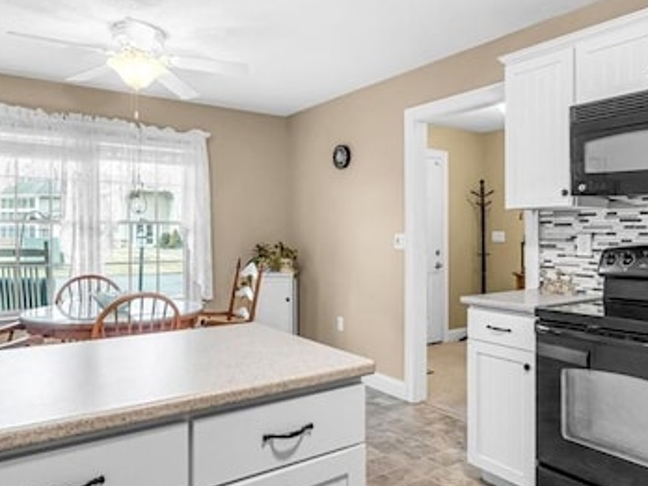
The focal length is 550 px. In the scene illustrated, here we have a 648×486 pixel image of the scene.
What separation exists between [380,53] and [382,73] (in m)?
0.47

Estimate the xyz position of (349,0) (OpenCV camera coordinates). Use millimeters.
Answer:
(133, -1278, 2888)

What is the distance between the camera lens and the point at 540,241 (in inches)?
122

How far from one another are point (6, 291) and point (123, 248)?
3.04 feet

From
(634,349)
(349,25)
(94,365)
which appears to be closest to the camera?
(94,365)

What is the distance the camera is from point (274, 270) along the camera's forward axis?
525 centimetres

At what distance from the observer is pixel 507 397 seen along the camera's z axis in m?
2.58

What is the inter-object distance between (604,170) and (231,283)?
3.67 meters

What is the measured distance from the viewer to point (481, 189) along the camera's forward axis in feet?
21.1

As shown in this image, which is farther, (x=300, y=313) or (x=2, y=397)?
(x=300, y=313)

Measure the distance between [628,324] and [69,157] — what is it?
4.07m

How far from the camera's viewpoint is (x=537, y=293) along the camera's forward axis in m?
2.91

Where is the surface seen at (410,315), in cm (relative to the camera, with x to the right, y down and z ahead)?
(65, 54, 409)

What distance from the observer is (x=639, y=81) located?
2.35 m

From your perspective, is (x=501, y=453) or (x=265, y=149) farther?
(x=265, y=149)

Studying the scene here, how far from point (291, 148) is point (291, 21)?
8.09 feet

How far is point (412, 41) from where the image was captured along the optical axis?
3487 millimetres

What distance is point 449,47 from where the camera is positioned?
11.8 ft

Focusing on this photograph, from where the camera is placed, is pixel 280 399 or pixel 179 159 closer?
pixel 280 399

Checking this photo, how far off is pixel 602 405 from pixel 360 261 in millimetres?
2665

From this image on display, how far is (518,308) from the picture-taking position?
2.47m

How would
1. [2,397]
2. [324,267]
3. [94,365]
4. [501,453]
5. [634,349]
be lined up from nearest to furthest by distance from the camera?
[2,397]
[94,365]
[634,349]
[501,453]
[324,267]

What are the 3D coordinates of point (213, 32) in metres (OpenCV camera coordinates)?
(-0.67, -1.27, 3.31)
